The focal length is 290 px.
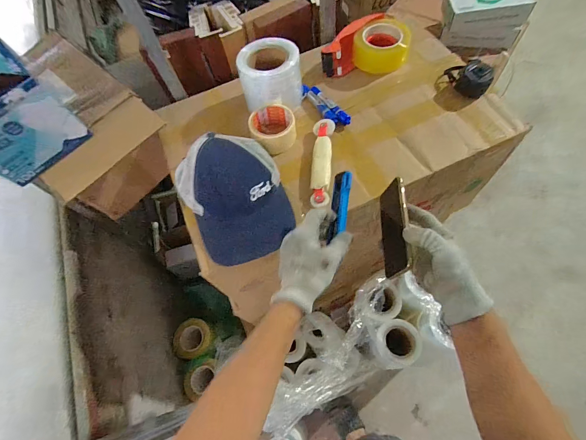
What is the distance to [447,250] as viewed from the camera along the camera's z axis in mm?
358

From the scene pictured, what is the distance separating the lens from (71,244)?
0.816 m

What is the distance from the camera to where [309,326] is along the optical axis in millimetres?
1014

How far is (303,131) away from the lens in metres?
0.629

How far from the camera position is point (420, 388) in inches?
44.35

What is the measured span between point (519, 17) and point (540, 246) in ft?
3.232

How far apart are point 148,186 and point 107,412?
0.541 m

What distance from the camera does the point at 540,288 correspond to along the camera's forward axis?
1.267 m

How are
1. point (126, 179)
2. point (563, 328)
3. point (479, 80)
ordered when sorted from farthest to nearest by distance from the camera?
point (563, 328), point (126, 179), point (479, 80)

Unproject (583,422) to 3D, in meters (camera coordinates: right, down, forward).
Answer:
(1.103, 0.768, 1.105)

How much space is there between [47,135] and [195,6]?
55.0 cm

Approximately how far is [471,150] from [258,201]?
0.413 metres

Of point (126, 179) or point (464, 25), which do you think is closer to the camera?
point (126, 179)

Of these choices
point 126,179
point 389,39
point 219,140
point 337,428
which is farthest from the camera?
point 337,428

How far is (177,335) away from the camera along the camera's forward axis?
1.045 m

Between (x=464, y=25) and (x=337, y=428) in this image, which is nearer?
(x=337, y=428)

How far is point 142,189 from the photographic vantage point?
0.796m

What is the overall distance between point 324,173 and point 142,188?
528mm

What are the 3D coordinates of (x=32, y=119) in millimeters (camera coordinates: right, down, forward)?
(-446, -171, 504)

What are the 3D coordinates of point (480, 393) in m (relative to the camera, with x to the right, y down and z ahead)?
(0.213, 0.197, 0.330)

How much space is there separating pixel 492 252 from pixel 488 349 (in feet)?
4.164

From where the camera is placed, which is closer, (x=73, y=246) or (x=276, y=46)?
(x=276, y=46)

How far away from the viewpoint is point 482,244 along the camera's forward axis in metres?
1.418
